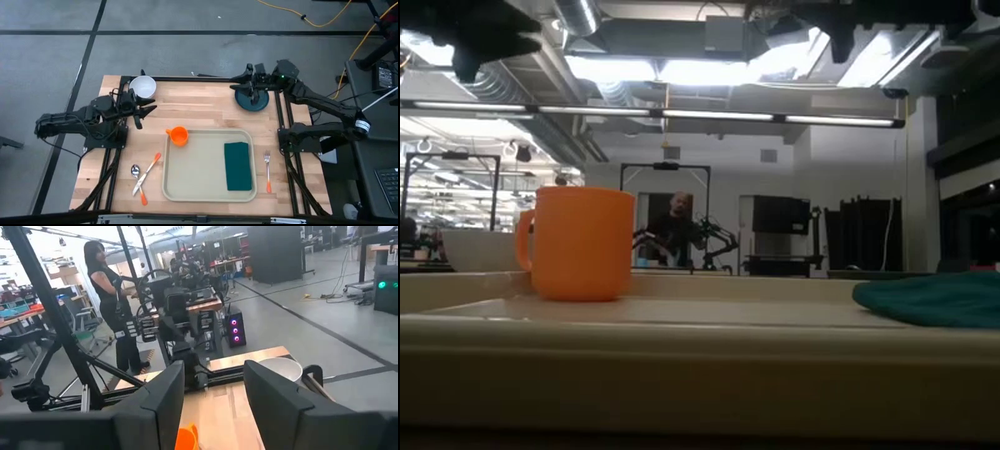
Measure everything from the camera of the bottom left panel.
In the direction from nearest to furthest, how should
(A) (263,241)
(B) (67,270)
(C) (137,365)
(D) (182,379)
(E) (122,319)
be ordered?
(D) (182,379) → (E) (122,319) → (C) (137,365) → (B) (67,270) → (A) (263,241)

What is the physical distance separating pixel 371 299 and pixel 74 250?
232.27 inches

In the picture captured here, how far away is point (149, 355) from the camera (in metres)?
3.27

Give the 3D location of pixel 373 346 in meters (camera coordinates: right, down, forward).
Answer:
(2.016, 0.109, 2.279)

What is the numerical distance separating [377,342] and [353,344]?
9.39 inches

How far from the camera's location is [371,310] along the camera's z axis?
10.420 ft

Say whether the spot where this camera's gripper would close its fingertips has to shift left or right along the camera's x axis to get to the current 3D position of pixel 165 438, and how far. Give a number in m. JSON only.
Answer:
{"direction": "left", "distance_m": 0.022}

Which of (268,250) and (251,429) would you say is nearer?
(251,429)

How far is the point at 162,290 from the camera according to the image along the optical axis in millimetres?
516

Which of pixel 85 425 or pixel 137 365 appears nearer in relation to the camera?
pixel 85 425

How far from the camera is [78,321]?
12.835ft

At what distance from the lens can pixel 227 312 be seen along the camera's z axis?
2922 millimetres

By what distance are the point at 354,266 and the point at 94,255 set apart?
5.49 metres

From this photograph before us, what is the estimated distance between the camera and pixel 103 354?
12.203 feet

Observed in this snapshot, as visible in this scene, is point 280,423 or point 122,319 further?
point 122,319

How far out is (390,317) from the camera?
281.5 cm

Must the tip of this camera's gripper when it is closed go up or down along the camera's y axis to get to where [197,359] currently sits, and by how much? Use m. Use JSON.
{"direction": "down", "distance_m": 0.060}

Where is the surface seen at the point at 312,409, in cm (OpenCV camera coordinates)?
(3.5, 2.2, 6.0)

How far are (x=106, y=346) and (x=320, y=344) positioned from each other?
147.52 inches

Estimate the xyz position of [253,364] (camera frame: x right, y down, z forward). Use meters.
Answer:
(0.028, 0.014, 0.101)

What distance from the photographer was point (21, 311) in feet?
12.23

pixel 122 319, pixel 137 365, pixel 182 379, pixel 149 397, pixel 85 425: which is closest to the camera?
pixel 85 425

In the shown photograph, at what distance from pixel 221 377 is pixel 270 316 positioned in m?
3.44

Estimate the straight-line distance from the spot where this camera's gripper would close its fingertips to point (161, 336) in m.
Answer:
0.40

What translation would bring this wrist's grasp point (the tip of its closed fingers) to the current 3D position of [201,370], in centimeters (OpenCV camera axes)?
(0.3, 10.5, 63.2)

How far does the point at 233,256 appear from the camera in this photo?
16.704 ft

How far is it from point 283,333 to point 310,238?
3276mm
